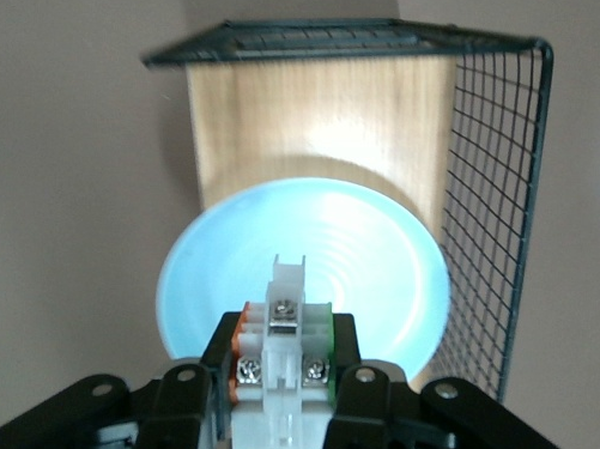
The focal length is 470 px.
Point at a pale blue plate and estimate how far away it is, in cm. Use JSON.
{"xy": [314, 242], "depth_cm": 29.4}
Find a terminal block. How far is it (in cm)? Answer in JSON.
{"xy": [286, 357], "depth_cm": 13.0}
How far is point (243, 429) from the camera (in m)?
0.134
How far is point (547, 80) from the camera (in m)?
0.182
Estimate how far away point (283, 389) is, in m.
0.132
